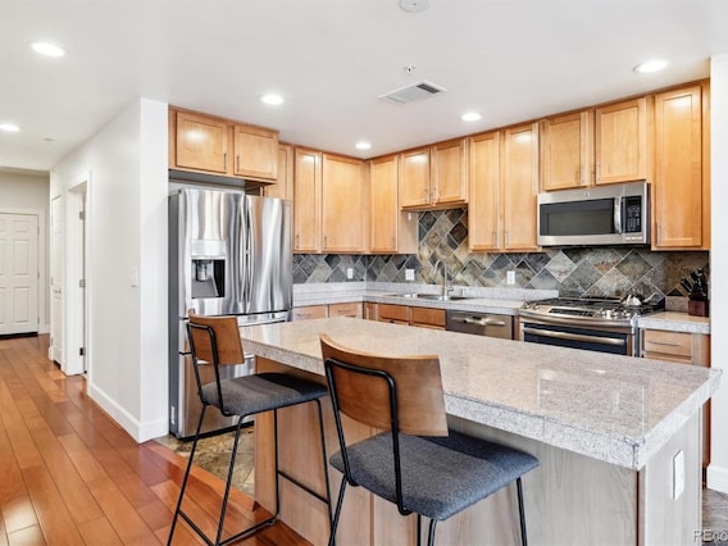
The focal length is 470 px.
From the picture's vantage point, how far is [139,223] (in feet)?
10.7

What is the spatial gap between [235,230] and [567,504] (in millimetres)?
2865

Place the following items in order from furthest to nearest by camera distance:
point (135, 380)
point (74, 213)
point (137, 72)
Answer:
point (74, 213) → point (135, 380) → point (137, 72)

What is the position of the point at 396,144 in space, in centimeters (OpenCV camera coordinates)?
(31, -123, 448)

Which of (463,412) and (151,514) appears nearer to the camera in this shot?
(463,412)

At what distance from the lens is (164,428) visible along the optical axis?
3346 millimetres

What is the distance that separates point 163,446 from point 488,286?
2992 millimetres

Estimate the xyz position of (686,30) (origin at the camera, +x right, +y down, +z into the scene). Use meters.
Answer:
(1.56, -1.17, 2.26)

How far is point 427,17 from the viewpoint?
214 centimetres

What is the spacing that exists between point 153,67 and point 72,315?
344 centimetres

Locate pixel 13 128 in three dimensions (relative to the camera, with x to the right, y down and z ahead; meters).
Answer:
(-3.03, -1.25, 4.05)

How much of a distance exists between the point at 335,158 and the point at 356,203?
0.52m

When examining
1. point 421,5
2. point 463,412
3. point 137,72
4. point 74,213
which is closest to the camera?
point 463,412

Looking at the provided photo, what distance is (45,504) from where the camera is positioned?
2.42m

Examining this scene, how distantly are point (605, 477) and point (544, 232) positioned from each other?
8.82 feet

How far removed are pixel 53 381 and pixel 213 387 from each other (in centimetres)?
392

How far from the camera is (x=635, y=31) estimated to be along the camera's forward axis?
2.28m

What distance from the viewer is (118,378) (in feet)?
12.0

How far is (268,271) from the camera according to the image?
12.1 feet

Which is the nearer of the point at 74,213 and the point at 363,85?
the point at 363,85

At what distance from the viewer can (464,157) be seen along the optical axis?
13.7 feet

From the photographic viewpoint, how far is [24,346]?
22.0 ft

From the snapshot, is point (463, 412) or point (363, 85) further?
point (363, 85)
